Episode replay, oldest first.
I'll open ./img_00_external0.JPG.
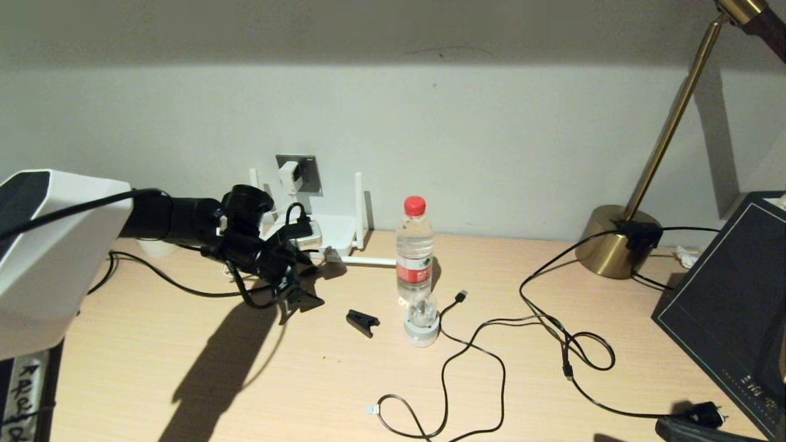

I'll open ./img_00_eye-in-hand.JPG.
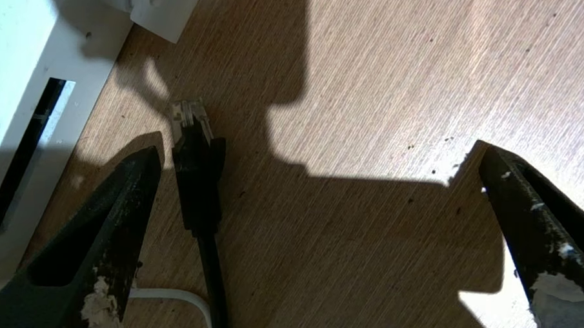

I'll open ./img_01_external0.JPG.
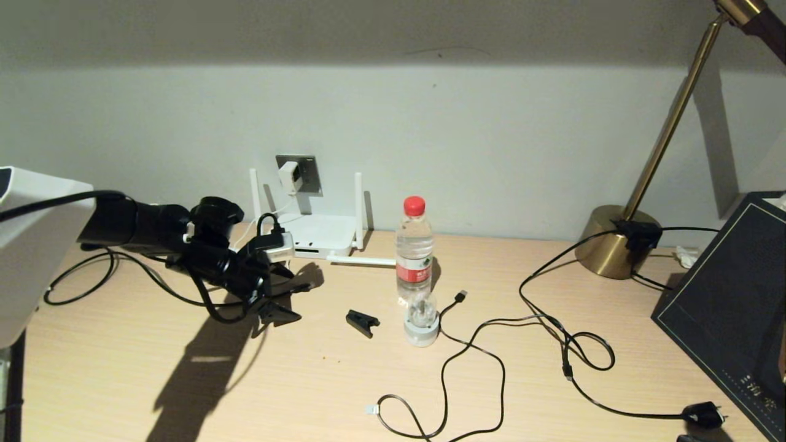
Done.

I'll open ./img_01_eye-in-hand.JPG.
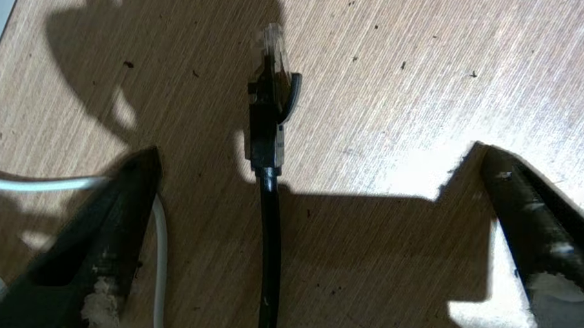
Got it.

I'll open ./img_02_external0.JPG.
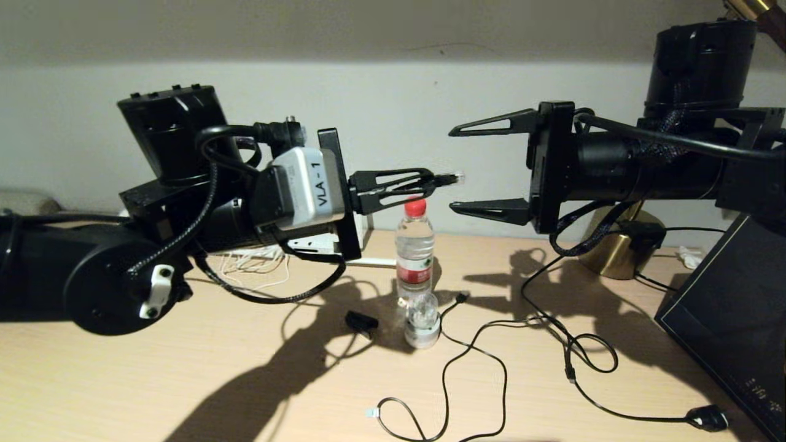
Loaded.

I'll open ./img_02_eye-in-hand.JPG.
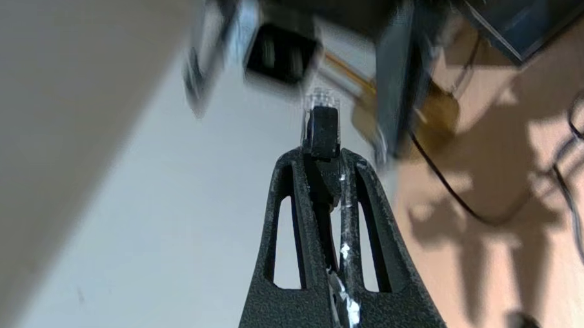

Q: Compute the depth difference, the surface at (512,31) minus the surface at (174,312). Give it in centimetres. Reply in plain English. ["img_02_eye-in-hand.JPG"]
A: Behind the surface at (174,312), at a greater camera distance, sits the surface at (512,31), by 12.5 centimeters.
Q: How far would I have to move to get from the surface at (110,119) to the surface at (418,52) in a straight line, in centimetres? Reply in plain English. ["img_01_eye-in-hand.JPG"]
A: Between the surface at (110,119) and the surface at (418,52), the distance is 10.1 centimeters.
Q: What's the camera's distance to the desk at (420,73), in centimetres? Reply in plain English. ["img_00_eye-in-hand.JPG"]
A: The distance from the camera to the desk at (420,73) comes out to 12.9 centimeters.
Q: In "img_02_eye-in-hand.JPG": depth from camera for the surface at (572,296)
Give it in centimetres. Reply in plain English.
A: From the lens, the surface at (572,296) is about 35.1 centimeters away.
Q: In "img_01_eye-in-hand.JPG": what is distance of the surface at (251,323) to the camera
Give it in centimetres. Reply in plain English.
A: The photo places the surface at (251,323) at a depth of 14.1 centimeters.
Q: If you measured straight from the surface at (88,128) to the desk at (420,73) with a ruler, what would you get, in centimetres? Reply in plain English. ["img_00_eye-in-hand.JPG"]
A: Going straight from the surface at (88,128) to the desk at (420,73) covers 11.4 centimeters.
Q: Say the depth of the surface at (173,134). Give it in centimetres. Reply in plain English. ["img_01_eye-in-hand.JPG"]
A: The surface at (173,134) is at a depth of 14.0 centimeters.
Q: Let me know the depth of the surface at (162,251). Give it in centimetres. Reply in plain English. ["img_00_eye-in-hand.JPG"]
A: From where the picture was taken, the surface at (162,251) is about 15.0 centimeters away.
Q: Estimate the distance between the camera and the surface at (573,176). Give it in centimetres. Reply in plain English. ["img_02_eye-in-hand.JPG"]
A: Relative to the camera, the surface at (573,176) sits at a depth of 40.9 centimeters.
